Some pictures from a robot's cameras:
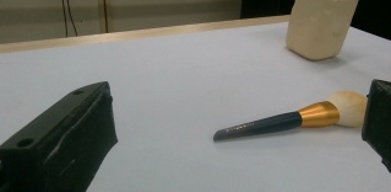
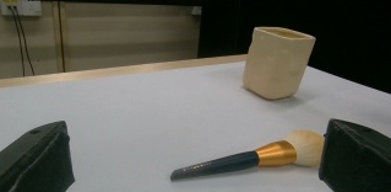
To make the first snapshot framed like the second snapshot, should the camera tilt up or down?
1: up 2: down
1: up
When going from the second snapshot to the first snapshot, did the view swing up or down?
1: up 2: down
2: down
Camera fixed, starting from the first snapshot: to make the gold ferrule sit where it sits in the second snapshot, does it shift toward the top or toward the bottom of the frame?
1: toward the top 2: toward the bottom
2: toward the bottom
